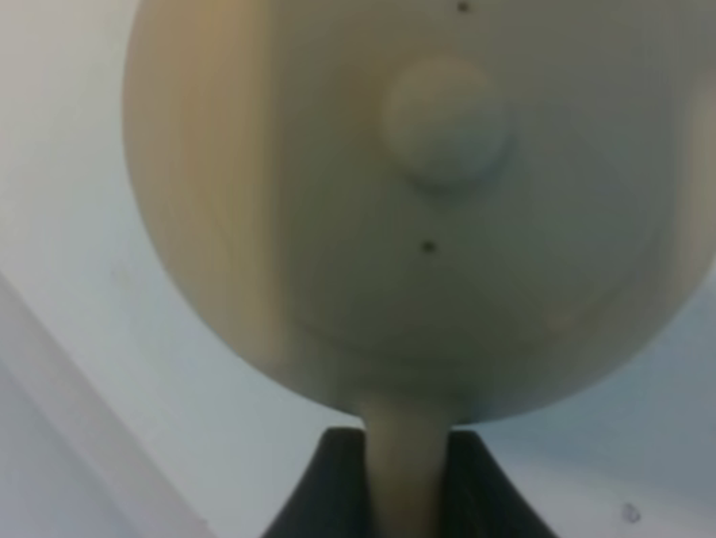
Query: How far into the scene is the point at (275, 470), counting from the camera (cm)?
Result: 33.4
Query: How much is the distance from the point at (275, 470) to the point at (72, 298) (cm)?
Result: 10.7
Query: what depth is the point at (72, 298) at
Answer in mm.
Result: 338
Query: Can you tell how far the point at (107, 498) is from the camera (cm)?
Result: 37.2
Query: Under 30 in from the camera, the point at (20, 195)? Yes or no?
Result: Yes.
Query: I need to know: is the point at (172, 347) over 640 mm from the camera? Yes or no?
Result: No.
